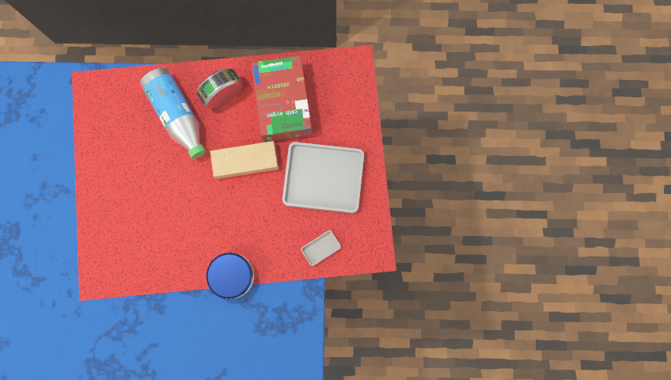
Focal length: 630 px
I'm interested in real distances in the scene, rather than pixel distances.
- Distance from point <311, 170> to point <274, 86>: 0.173 m
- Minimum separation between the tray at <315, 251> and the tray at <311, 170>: 0.038 m
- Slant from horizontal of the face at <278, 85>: 0°
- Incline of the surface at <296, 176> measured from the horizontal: 0°
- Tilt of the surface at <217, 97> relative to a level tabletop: 89°
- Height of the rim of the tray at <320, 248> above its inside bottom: 0.009 m
